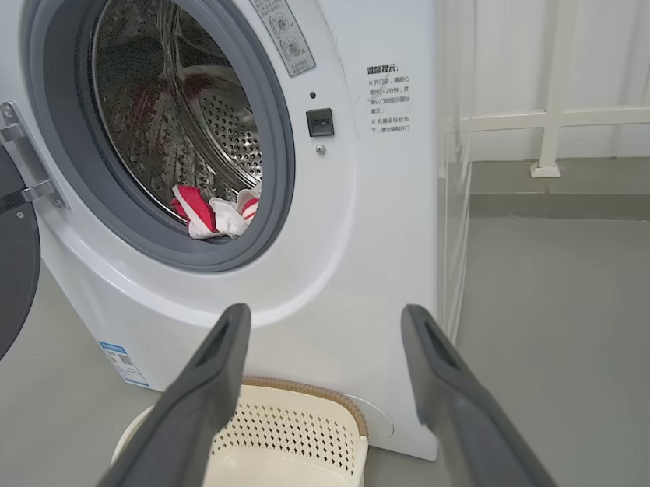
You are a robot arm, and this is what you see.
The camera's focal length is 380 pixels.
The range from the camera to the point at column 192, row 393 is 7 centimeters.
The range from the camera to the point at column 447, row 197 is 34 centimeters.
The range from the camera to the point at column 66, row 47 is 41 centimeters.
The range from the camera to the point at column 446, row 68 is 28 centimeters.
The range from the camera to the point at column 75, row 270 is 56 centimeters.
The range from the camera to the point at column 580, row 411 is 54 centimeters.
